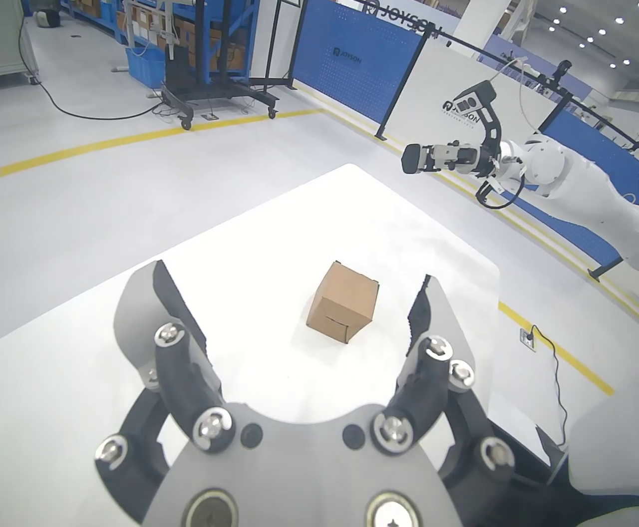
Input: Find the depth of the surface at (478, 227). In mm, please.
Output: From where the picture was taken, the surface at (478, 227) is about 2227mm away.
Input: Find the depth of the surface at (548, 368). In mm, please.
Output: From where the picture was taken, the surface at (548, 368) is about 1332mm away.
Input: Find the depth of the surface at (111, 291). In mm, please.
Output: From where the picture was taken, the surface at (111, 291) is about 314mm away.
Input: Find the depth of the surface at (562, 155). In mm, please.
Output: From where the picture was taken, the surface at (562, 155) is about 388mm away.
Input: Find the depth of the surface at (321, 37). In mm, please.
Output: From where the picture was taken, the surface at (321, 37) is about 2785mm away.
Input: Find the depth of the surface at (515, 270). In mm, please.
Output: From where the picture was taken, the surface at (515, 270) is about 1925mm away.
